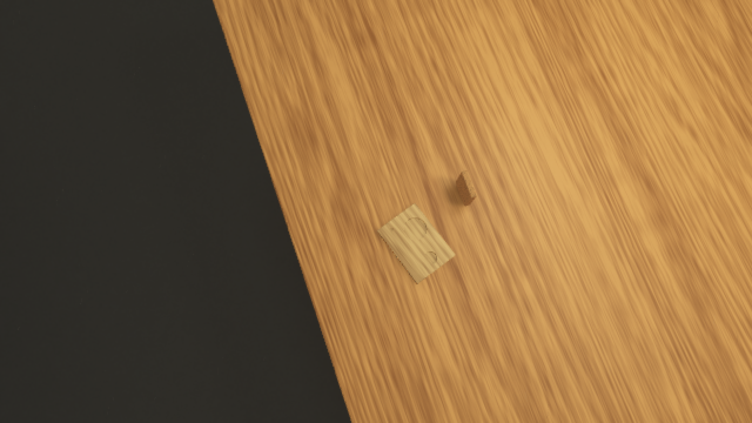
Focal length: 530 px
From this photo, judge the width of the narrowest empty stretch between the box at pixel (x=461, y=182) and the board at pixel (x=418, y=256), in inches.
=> 2.3 inches.
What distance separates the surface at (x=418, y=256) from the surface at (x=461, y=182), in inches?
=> 5.0 inches.
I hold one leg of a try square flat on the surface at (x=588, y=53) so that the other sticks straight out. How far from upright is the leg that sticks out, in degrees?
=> 0 deg.
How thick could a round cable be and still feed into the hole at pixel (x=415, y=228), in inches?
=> 1.4 inches.
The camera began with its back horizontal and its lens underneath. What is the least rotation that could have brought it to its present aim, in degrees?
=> 12 deg.
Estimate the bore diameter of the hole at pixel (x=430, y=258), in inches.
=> 0.8 inches.
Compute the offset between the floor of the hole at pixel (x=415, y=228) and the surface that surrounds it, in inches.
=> 0.2 inches.
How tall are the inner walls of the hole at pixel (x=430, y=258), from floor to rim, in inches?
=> 0.2 inches.
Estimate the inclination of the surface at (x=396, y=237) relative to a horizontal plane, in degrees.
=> 0 deg.
